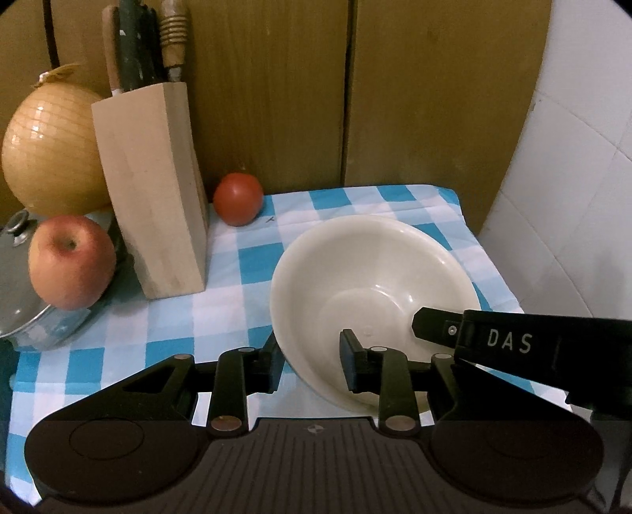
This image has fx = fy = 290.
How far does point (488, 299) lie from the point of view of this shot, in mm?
Estimated at 319 millimetres.
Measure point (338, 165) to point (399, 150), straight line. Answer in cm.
My estimate is 10.0 centimetres.
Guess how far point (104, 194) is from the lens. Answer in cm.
About 23.4 centimetres.
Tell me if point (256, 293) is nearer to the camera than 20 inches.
yes
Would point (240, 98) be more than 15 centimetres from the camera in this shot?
yes
